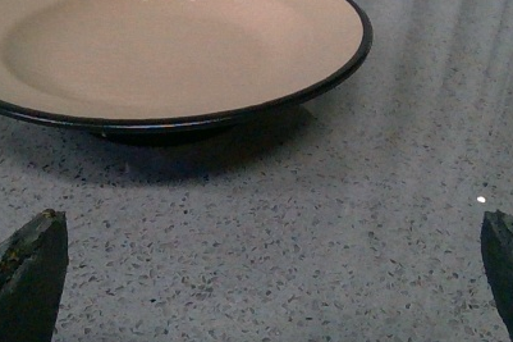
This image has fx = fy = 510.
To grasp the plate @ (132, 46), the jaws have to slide left.
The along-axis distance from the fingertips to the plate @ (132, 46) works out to 212 mm.
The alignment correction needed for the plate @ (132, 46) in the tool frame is 63 mm to the left and 52 mm down.
